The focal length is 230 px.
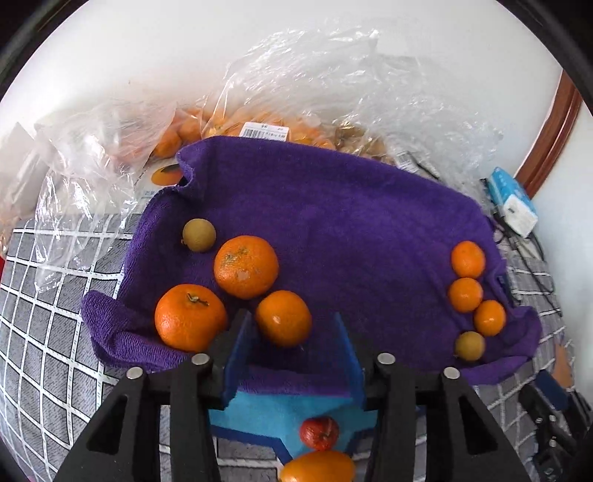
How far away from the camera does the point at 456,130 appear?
0.232 m

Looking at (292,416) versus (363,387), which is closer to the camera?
(363,387)

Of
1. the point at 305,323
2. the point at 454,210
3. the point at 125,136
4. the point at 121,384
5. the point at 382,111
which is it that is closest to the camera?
the point at 121,384

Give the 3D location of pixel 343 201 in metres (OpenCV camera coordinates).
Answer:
(0.050, -0.055, 0.217)

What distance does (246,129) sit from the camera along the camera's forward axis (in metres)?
0.232

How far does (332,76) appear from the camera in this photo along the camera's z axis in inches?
8.77

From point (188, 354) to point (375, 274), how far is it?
14.5 centimetres

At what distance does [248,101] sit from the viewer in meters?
0.230

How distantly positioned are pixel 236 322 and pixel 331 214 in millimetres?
138

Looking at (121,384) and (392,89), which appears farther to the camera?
(392,89)

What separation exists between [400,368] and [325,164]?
0.642 ft

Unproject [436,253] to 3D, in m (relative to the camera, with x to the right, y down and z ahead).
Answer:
(0.145, -0.004, 0.198)

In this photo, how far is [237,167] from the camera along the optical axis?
20.6 centimetres

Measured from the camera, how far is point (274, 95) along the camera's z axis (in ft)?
0.765

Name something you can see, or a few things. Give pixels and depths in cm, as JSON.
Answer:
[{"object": "orange", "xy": [284, 318], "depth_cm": 11.7}, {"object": "purple towel", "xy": [352, 223], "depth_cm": 20.2}, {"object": "yellowish fruit", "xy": [199, 234], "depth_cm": 15.2}, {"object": "red fruit", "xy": [319, 433], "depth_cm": 9.7}]

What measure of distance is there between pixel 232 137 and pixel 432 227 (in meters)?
0.234

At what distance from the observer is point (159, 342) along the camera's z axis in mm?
100

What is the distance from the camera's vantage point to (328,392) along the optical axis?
0.099 meters
